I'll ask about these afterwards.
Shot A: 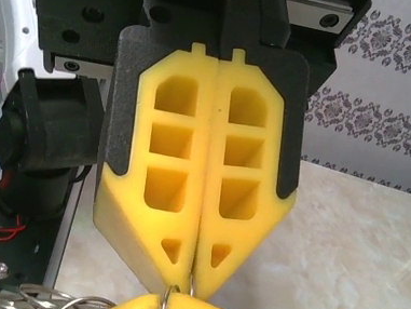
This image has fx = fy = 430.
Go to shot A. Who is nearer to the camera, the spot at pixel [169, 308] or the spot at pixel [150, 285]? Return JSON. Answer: {"answer": "spot at pixel [169, 308]"}
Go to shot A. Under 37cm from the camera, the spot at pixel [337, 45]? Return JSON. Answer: {"answer": true}
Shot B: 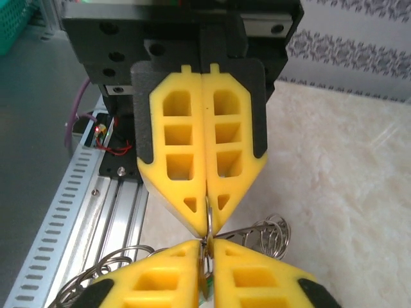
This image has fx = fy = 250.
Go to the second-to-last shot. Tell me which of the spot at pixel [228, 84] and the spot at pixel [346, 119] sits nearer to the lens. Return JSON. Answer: {"answer": "spot at pixel [228, 84]"}
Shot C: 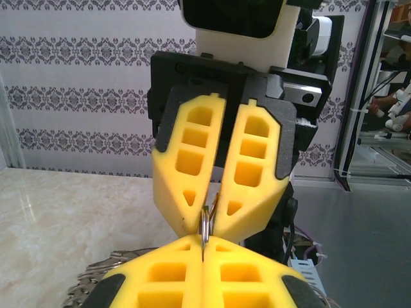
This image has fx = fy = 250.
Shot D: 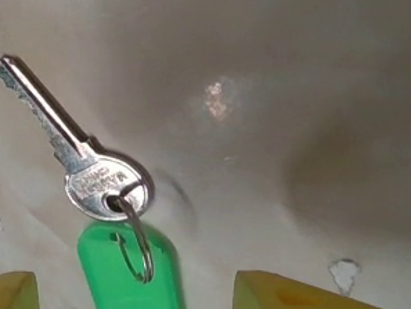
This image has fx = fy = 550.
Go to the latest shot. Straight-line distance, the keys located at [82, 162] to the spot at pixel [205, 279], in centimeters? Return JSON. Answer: {"answer_cm": 3.9}
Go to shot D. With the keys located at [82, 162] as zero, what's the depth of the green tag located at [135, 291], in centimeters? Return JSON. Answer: {"answer_cm": 2.1}
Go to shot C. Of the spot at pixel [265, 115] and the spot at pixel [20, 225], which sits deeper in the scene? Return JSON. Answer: {"answer": "spot at pixel [20, 225]"}
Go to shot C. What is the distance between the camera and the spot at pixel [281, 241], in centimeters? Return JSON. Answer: {"answer_cm": 44.6}
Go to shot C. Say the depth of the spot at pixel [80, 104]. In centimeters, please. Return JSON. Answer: {"answer_cm": 74.7}
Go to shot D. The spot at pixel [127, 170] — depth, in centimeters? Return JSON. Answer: {"answer_cm": 10.7}
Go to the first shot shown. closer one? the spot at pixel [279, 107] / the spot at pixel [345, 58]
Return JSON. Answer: {"answer": "spot at pixel [279, 107]"}
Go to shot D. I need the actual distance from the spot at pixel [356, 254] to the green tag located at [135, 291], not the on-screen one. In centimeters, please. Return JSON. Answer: {"answer_cm": 5.1}
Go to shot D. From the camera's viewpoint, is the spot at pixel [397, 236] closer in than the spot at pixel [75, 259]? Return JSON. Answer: {"answer": true}
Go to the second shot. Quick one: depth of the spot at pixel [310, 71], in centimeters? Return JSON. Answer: {"answer_cm": 69.4}
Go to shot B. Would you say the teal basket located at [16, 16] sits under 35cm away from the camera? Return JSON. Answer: {"answer": false}
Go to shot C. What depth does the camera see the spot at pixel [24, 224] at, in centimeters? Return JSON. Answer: {"answer_cm": 52.3}
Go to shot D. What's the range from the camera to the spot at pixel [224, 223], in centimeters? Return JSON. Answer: {"answer_cm": 11.2}
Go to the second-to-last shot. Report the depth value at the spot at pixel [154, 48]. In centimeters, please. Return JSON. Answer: {"answer_cm": 66.1}
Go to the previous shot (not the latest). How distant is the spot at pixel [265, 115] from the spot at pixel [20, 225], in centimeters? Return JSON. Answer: {"answer_cm": 59.6}
